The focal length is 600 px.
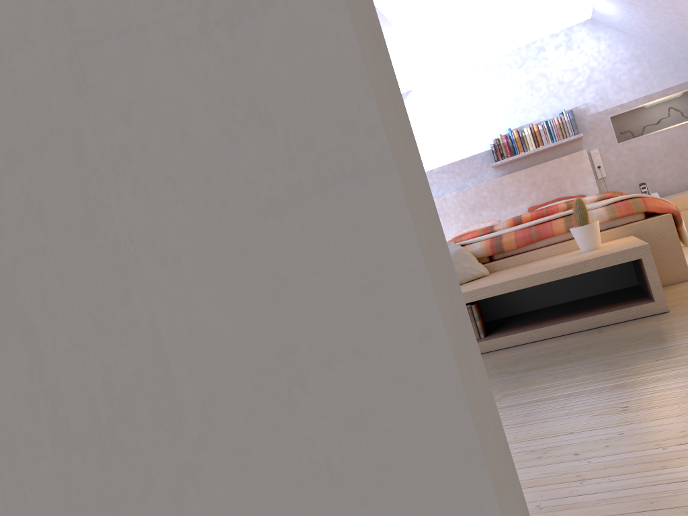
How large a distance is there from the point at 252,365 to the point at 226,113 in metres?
0.42

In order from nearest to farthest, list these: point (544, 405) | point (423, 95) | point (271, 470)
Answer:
point (271, 470) < point (544, 405) < point (423, 95)

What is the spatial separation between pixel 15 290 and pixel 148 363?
335mm

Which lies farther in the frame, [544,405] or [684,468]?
[544,405]

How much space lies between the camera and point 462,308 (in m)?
1.06

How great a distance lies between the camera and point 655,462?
128 cm

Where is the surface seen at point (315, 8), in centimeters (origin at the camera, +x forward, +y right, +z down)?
(91, -4, -38)

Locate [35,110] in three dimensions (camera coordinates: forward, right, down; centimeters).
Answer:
(112, -58, -28)

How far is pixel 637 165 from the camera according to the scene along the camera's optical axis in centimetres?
583

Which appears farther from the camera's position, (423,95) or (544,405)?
(423,95)

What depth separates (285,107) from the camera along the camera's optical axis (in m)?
0.95

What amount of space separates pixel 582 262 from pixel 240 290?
2053 millimetres

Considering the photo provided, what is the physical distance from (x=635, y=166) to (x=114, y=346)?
5.85 m

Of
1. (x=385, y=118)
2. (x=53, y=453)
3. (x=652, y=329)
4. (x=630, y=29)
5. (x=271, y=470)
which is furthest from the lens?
(x=630, y=29)

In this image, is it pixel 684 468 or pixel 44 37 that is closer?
pixel 44 37

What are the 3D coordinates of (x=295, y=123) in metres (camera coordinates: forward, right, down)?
(0.94, -0.08, -0.21)

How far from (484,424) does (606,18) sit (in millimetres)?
5761

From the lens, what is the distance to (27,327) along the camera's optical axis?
1.17 meters

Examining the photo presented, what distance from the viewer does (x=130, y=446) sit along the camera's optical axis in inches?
43.9

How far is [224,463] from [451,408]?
0.42 meters

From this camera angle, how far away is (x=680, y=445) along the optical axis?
4.32ft

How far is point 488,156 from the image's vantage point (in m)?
6.29

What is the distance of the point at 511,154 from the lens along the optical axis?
6.03 metres
